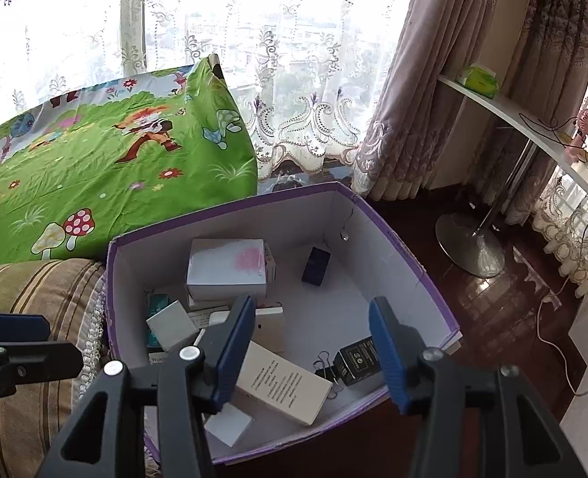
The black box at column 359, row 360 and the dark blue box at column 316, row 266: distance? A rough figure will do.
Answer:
15 centimeters
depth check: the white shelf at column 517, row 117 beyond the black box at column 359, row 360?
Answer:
yes
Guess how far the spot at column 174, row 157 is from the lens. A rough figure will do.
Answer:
38 centimeters
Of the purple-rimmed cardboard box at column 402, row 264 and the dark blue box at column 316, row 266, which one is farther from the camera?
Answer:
the dark blue box
